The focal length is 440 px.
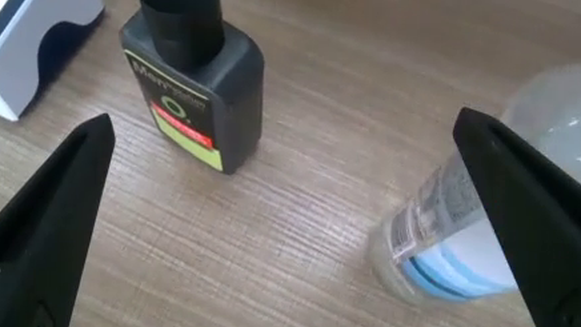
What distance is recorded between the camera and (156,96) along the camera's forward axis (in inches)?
8.96

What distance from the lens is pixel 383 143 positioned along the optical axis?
12.10 inches

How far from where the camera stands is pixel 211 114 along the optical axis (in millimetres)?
206

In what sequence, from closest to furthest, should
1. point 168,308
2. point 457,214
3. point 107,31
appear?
point 457,214, point 168,308, point 107,31

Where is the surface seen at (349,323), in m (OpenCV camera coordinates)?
(0.034, 0.094, 0.263)

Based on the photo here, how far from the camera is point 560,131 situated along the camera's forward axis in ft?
0.411

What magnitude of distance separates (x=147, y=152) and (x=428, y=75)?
0.211 meters

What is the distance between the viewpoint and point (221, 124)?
214 mm

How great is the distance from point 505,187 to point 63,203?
0.309 ft

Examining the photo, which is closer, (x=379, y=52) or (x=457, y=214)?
(x=457, y=214)

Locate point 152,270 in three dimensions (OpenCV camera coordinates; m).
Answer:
(-0.083, 0.065, 0.259)

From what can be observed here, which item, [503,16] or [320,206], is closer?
[320,206]

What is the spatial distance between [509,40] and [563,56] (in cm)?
4.1

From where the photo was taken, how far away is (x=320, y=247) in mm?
276

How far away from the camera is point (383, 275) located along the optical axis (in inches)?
10.23

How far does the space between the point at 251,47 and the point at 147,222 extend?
136 millimetres

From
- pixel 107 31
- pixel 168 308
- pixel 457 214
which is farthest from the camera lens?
pixel 107 31

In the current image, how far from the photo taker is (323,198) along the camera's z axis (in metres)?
0.288

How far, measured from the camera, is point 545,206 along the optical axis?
8.8 centimetres

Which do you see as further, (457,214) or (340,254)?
(340,254)

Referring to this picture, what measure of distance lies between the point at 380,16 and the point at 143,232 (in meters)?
0.240

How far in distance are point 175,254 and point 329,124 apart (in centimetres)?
13.5

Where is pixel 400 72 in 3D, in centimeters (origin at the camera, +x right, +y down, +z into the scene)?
(8.1, -6.7, 33.0)
